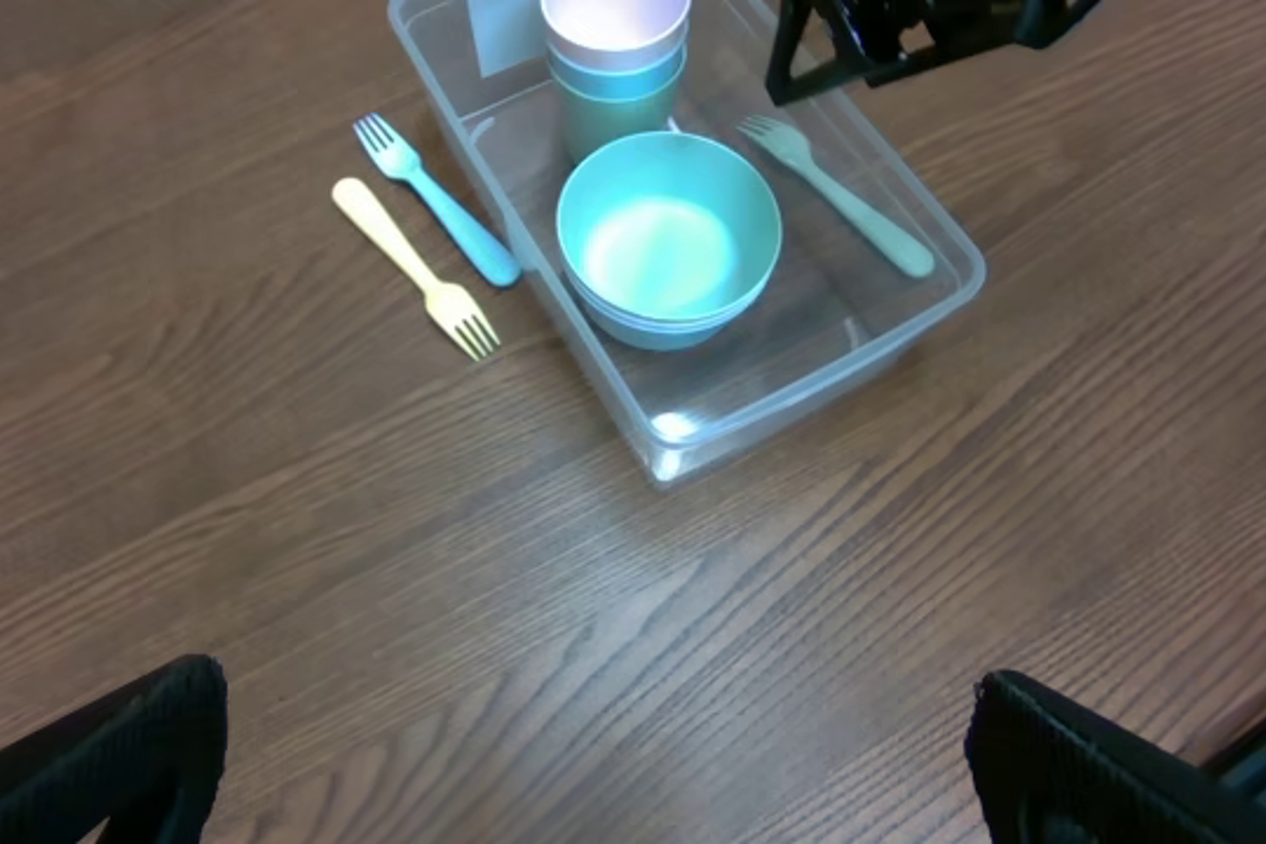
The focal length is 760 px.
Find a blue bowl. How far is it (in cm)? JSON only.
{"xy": [669, 212], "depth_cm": 45.7}
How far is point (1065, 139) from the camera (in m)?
0.500
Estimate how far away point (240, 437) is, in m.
0.435
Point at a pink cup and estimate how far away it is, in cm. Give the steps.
Location: (615, 36)
Edges: (549, 36), (683, 36)
Size in the image = 683 − 549 = 134 px
Physical size ≈ 6.8 cm
Distance = focal length × physical size ÷ size in the image = 760 × 6.8 ÷ 134 = 38.6 cm
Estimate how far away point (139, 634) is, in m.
0.395
